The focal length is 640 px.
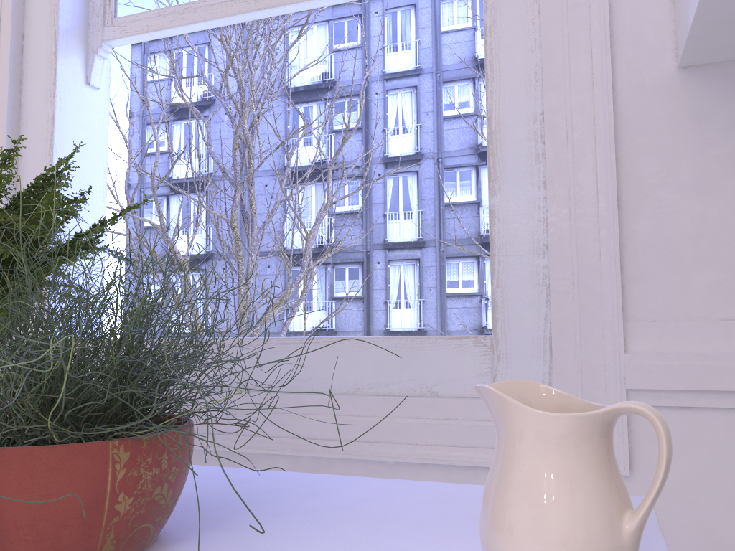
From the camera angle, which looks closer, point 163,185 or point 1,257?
point 1,257

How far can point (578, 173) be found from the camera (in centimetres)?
106

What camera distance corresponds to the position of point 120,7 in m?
1.62

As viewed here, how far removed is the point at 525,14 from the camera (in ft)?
3.80

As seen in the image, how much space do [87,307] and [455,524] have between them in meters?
0.41

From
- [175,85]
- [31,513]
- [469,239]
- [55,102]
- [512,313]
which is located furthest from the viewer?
[469,239]

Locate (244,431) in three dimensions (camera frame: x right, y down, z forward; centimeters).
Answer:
(-24, 30, 123)

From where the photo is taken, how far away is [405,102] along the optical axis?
4.75 m

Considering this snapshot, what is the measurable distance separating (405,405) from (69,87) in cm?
114

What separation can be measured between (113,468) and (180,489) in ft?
0.32

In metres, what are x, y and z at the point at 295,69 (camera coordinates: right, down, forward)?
(-0.58, -1.65, 5.09)

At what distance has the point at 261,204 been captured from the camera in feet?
16.7

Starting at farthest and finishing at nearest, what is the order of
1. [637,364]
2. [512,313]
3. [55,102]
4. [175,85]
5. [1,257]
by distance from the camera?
[175,85] → [55,102] → [512,313] → [637,364] → [1,257]

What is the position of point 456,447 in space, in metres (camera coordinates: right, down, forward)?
(0.15, 0.29, 1.09)

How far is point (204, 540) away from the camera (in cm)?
60

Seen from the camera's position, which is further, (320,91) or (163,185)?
(163,185)

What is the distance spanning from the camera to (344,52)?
496 cm

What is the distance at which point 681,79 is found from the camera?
1027 mm

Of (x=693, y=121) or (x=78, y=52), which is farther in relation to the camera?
(x=78, y=52)

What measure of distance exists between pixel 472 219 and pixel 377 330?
1.06 m

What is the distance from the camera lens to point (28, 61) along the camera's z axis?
156 centimetres

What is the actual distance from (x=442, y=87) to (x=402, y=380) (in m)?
3.86

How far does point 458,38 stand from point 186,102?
2203 mm
